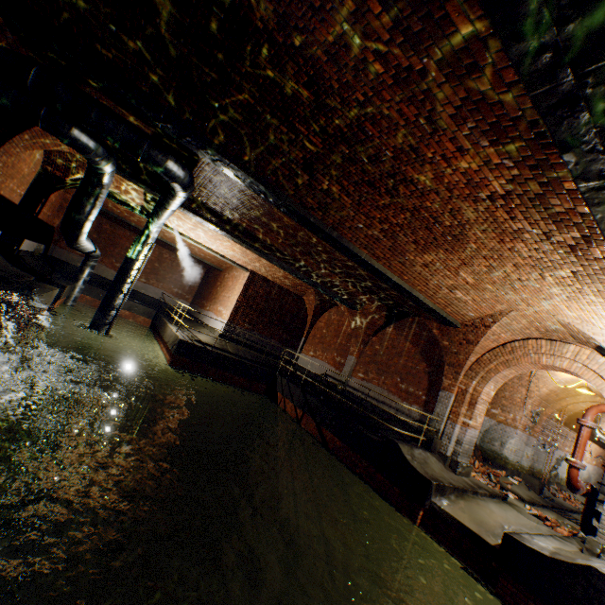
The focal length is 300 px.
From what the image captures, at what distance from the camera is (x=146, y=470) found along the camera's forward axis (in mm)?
11477

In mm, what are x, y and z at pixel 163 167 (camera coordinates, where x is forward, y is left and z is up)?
(6812, 3140, 3034)

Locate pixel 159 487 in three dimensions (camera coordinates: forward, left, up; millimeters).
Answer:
(11102, 5256, -6782)

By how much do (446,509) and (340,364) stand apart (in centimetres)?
836

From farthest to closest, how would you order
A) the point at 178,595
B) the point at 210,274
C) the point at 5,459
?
the point at 210,274
the point at 5,459
the point at 178,595

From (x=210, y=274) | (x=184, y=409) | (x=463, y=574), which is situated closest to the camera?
(x=463, y=574)

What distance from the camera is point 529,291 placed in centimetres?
665

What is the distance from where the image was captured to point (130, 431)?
491 inches

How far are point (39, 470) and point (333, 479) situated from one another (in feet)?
30.5

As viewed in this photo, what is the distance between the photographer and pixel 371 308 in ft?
43.6

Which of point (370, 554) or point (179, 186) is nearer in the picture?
point (179, 186)

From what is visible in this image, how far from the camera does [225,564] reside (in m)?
8.98

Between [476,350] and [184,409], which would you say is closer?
[476,350]

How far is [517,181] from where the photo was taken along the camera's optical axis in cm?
373

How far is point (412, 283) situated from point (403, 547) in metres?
6.68

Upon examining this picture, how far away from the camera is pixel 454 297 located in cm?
838

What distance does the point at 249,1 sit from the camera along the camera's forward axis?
319 centimetres

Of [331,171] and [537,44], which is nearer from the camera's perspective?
[537,44]

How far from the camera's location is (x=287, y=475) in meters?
11.7

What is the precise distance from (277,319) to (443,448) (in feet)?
34.6

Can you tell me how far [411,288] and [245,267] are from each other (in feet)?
33.1

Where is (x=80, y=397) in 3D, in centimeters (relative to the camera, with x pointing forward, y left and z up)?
(1539, 1128, -483)

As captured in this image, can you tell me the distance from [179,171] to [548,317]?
963 cm
